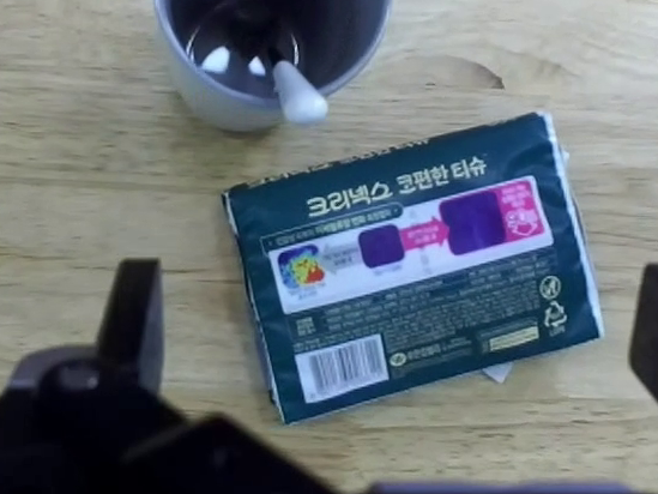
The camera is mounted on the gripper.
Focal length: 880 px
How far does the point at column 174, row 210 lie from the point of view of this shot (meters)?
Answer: Around 0.419 m.
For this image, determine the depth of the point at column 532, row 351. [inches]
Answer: I'd estimate 16.8 in.
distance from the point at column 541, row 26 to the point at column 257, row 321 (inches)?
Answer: Just about 8.2 in.
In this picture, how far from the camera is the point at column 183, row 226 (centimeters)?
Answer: It's roughly 42.0 cm from the lens.
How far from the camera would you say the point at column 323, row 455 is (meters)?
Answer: Roughly 0.433 m from the viewpoint.
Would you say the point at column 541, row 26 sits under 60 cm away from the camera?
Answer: yes
